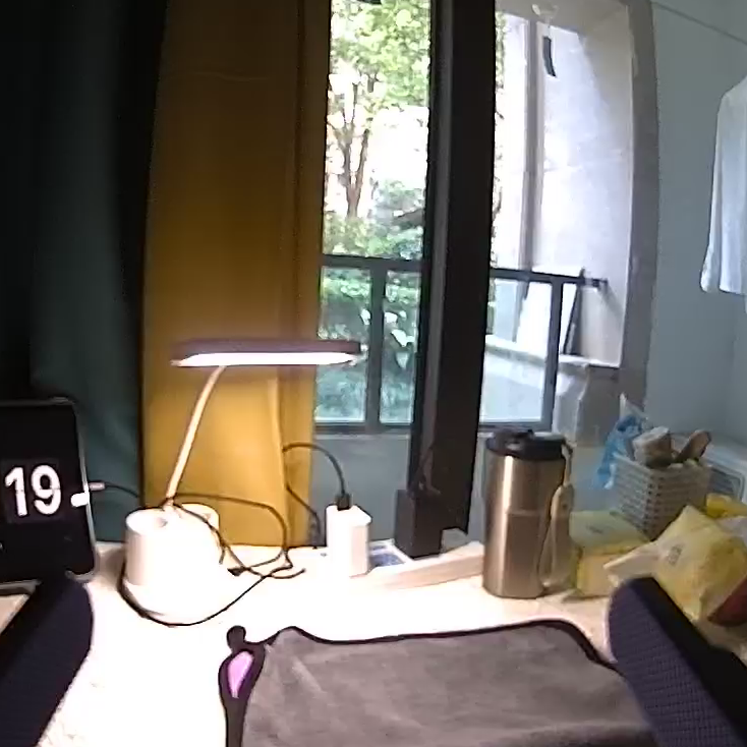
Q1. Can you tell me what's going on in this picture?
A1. A desk by a window holds a glowing lamp, a screen showing a number, a metal tumbler, a charger with cables, a gray cloth and some packages, with greenery outside.

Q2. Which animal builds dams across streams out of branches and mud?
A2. The beaver

Q3. How wide is the steel tumbler at (523, 513), for grasping purposes? Report lengths in centimeters. Reply in plain English.
A3. That'd be about 8.1 centimeters.

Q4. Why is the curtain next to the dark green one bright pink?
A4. It isn't pink; that curtain is a mustard yellow.

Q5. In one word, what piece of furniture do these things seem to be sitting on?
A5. Desk

